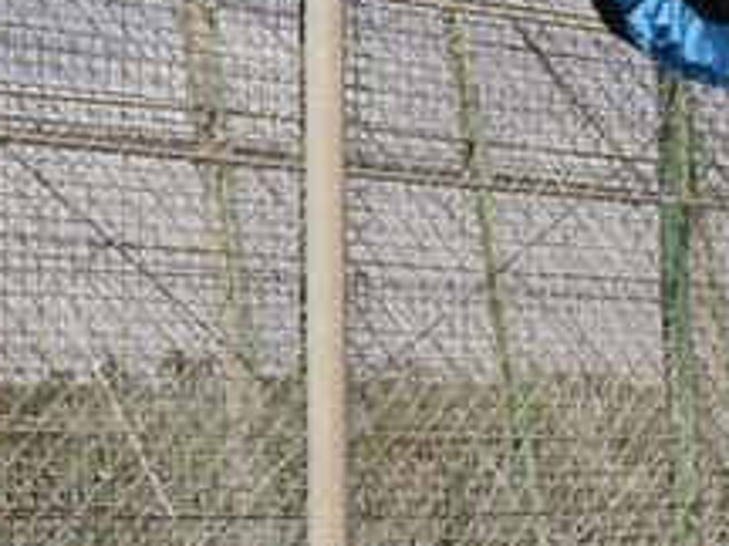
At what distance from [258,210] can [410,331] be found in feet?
1.30

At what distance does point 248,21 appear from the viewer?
4470mm

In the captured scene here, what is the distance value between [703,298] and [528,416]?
26.0 inches

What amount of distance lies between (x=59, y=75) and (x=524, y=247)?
1089 millimetres

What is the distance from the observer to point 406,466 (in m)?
4.68

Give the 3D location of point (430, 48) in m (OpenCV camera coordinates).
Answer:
(0.14, -0.46, 4.62)

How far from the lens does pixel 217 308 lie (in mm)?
4559

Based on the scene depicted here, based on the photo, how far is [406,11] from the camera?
14.8ft

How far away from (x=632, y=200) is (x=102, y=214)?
1.23 meters

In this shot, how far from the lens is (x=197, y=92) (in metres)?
4.67

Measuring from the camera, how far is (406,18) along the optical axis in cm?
454

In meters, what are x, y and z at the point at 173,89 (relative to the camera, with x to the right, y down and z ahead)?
(-0.39, -0.38, 4.64)

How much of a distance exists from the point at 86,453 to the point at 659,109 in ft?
5.33

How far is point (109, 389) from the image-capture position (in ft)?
15.1

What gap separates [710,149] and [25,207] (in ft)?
5.55

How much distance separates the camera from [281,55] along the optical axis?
4528 mm

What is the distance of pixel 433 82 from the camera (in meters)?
4.66

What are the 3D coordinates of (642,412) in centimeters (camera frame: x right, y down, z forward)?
(65, 33, 518)
